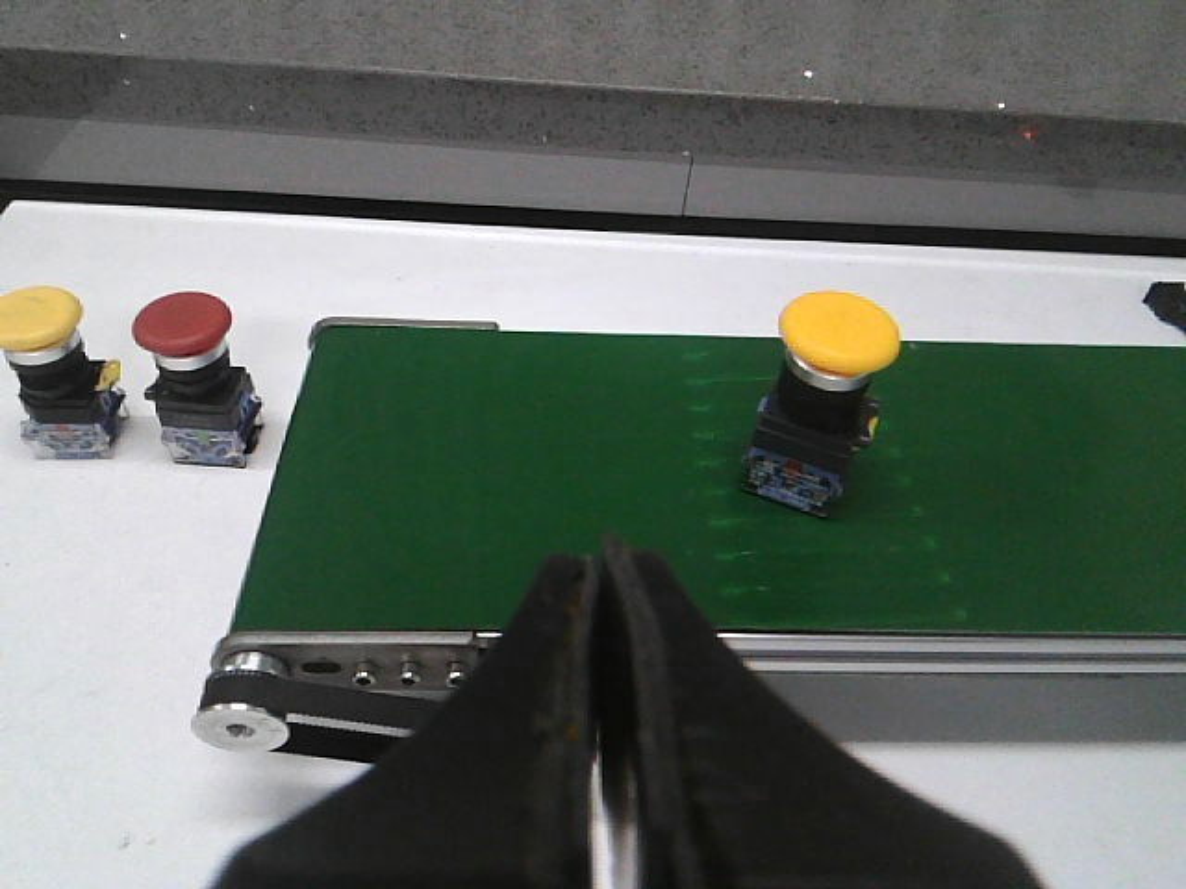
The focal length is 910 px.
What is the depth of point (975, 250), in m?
0.586
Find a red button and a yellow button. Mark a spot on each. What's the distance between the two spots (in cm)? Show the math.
Red button: at (178, 325), depth ≈ 37.4 cm
Yellow button: at (838, 332), depth ≈ 29.3 cm
Gap in the image plane ≈ 24.9 cm
Depth gap = 37.4 − 29.3 = 8.1 cm
Total distance = √(gap in the image plane² + depth gap²) = √(24.9² + 8.1²) = 26.2 cm
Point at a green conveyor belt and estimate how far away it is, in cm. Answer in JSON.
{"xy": [1014, 500], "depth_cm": 34.2}
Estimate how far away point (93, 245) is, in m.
0.532
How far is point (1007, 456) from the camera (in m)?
0.359
